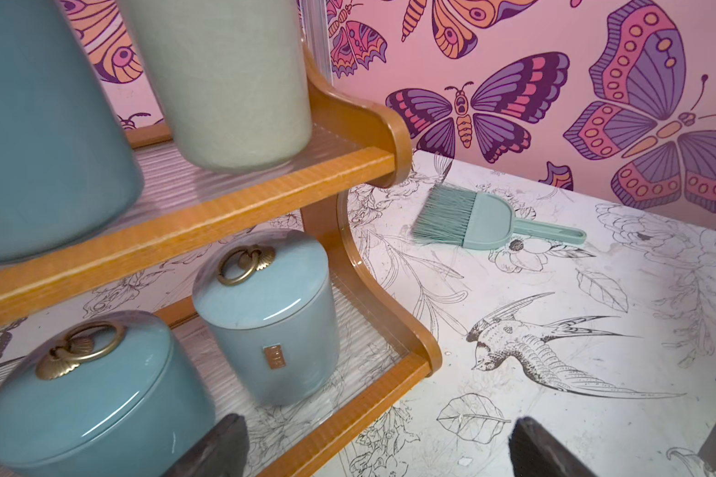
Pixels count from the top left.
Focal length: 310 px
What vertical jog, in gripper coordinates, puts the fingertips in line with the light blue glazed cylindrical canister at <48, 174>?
Up: 6.5 cm.
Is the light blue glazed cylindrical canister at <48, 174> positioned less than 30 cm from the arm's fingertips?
Yes.
